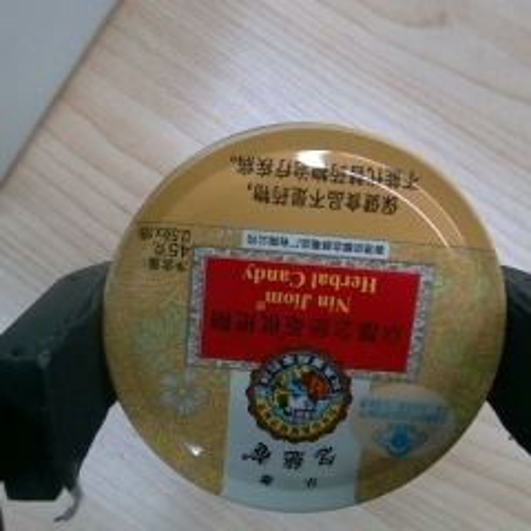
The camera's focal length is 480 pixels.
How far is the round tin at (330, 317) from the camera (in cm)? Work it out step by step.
Real span ≈ 6.7 cm
Opposite edges: (105, 317), (503, 317)
Span in the image = 503 − 105 = 398 px
Depth = focal length × real span / span in the image = 480 × 6.7 / 398 = 8.1 cm
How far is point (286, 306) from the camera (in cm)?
7.9
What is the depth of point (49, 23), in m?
0.157
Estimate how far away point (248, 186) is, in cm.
7.6
